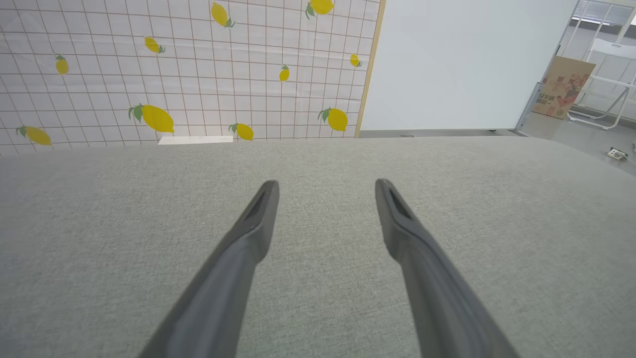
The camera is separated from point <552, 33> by 112.1 centimeters.
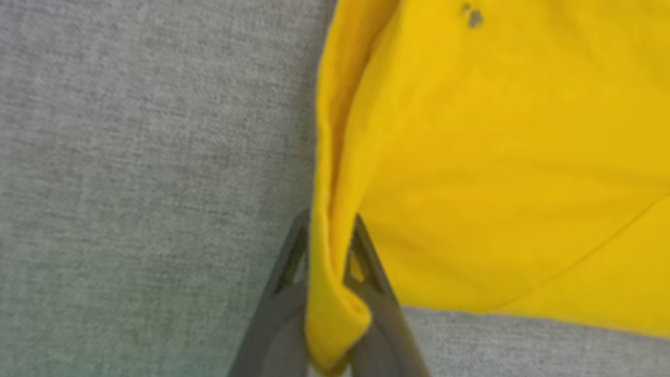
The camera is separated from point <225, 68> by 10.0 centimeters.
